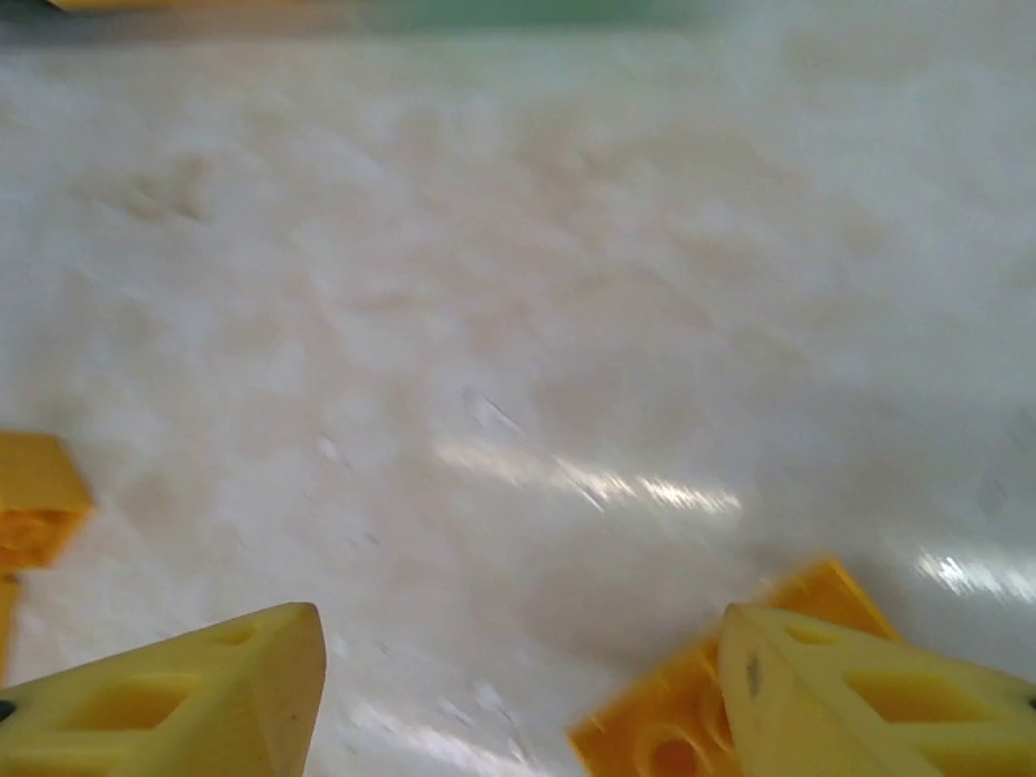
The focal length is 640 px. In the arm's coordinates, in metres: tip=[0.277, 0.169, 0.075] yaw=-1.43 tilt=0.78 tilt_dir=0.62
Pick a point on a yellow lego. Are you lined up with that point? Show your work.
Yellow lego: at (44, 497)
Going straight down, the gripper lands at: (631, 599)
Offset right in the image: about -0.194 m
Offset up in the image: about 0.028 m
Image right, in the arm's axes = (cos(yaw), sin(yaw)) = (cos(-1.43), sin(-1.43)) = (0.140, -0.990)
Image up, in the arm's axes = (-sin(yaw), cos(yaw)) = (0.990, 0.140)
Move = offset right * image right + offset up * image up = -0.194 * (0.140, -0.990) + 0.028 * (0.990, 0.140) = (0.001, 0.196) m
New position = tip + move = (0.277, 0.169) + (0.001, 0.196) = (0.278, 0.365) m
Length of the move = sqrt(0.001^2 + 0.196^2) = 0.196 m
Lined up (within 0.02 m)? 0.196 >= 0.02, so no
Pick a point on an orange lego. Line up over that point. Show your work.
Orange lego: at (664, 729)
Going straight down, the gripper lands at: (631, 599)
Offset right in the image: about 0.012 m
Offset up in the image: about -0.022 m
Image right, in the arm's axes = (cos(yaw), sin(yaw)) = (cos(-1.43), sin(-1.43)) = (0.140, -0.990)
Image up, in the arm's axes = (-sin(yaw), cos(yaw)) = (0.990, 0.140)
Move = offset right * image right + offset up * image up = 0.012 * (0.140, -0.990) + (-0.022) * (0.990, 0.140) = (-0.020, -0.015) m
New position = tip + move = (0.277, 0.169) + (-0.020, -0.015) = (0.257, 0.154) m
Length of the move = sqrt((-0.020)^2 + (-0.015)^2) = 0.025 m
Lined up before the move (within 0.02 m)? 0.025 >= 0.02, so no
